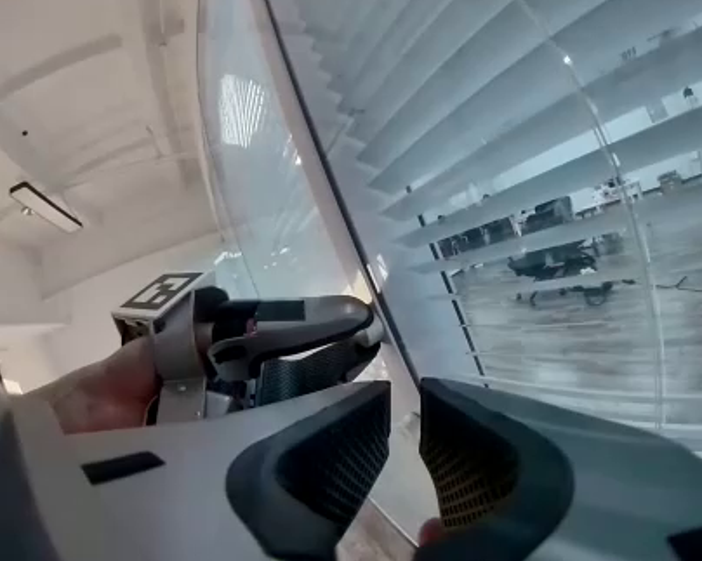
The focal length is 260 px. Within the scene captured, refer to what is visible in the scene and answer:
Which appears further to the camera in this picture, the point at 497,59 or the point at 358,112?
the point at 358,112

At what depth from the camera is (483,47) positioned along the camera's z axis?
0.267 feet

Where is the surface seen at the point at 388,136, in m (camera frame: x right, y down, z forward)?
(0.022, -0.094, 0.154)

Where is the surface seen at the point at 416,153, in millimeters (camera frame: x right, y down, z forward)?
(37, -76, 142)

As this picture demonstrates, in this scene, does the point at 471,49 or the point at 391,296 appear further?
the point at 391,296

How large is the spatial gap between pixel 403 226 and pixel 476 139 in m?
0.082

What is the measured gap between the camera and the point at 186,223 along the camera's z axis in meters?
3.959

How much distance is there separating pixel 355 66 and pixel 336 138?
0.055 meters

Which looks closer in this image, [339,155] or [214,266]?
[339,155]

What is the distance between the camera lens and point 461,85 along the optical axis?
100 mm

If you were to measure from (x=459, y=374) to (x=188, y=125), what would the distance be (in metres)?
3.942

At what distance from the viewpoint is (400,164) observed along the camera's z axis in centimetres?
15.5

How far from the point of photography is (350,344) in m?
0.212

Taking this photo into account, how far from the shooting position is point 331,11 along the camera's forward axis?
146mm

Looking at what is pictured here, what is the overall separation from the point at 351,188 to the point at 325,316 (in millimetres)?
94

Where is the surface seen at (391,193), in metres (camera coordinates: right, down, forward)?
(0.027, -0.060, 0.173)

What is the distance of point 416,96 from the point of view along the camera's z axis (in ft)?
0.409

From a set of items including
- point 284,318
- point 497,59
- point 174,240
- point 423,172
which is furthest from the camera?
point 174,240

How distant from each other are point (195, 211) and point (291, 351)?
474.5 cm

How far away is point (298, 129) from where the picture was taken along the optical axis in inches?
7.53

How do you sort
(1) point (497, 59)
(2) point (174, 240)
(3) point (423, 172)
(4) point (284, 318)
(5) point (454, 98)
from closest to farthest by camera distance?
1. (1) point (497, 59)
2. (5) point (454, 98)
3. (3) point (423, 172)
4. (4) point (284, 318)
5. (2) point (174, 240)

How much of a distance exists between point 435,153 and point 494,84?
50mm

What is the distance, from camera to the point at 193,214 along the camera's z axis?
13.208 ft
